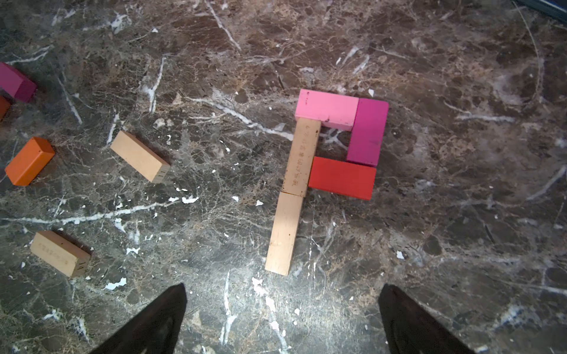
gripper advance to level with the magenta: 132 millimetres
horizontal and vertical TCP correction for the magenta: 82 millimetres to the right, 40 millimetres up
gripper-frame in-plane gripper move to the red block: 58 millimetres to the right, 5 millimetres up
